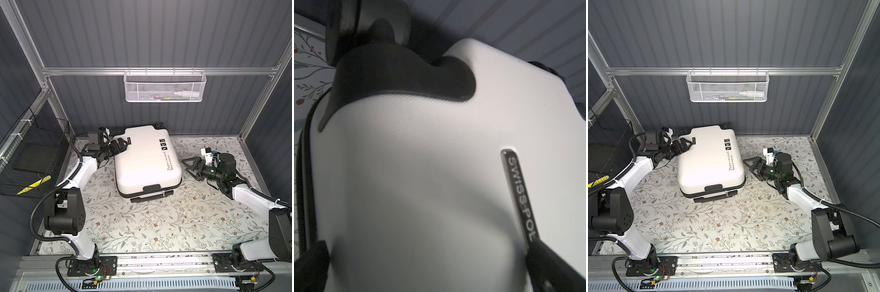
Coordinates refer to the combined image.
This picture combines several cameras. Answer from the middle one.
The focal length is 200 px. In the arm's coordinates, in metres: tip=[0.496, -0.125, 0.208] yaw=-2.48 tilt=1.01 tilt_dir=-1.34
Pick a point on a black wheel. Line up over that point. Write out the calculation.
Black wheel: at (343, 15)
Going straight down, the gripper lands at: (336, 240)
Offset right in the image ≈ -0.056 m (measured parallel to the ground, though from here the point appears right of the landing spot)
Offset up in the image ≈ 0.104 m
Image right, in the arm's axes = (cos(yaw), sin(yaw)) = (cos(-2.48), sin(-2.48)) = (-0.789, -0.614)
Image up, in the arm's axes = (-sin(yaw), cos(yaw)) = (0.614, -0.789)
Move = offset right · image right + offset up · image up = -0.056 · (-0.789, -0.614) + 0.104 · (0.614, -0.789) = (0.108, -0.048) m
Target = tip + move = (0.496, -0.125) + (0.108, -0.048) = (0.604, -0.173) m
Length of the move = √(0.108² + (-0.048)²) = 0.118 m
Lined up before the move (within 0.02 m)? 0.118 ≥ 0.02, so no
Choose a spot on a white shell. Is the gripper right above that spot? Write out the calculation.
White shell: at (420, 175)
Going straight down, the gripper lands at: (336, 240)
Offset right in the image ≈ -0.014 m (measured parallel to the ground, though from here the point appears right of the landing spot)
Offset up in the image ≈ 0.029 m
Image right, in the arm's axes = (cos(yaw), sin(yaw)) = (cos(-2.48), sin(-2.48)) = (-0.789, -0.614)
Image up, in the arm's axes = (-sin(yaw), cos(yaw)) = (0.614, -0.789)
Move = offset right · image right + offset up · image up = -0.014 · (-0.789, -0.614) + 0.029 · (0.614, -0.789) = (0.029, -0.014) m
Target = tip + move = (0.496, -0.125) + (0.029, -0.014) = (0.525, -0.139) m
Length of the move = √(0.029² + (-0.014)²) = 0.032 m
Lined up (within 0.02 m)? 0.032 ≥ 0.02, so no
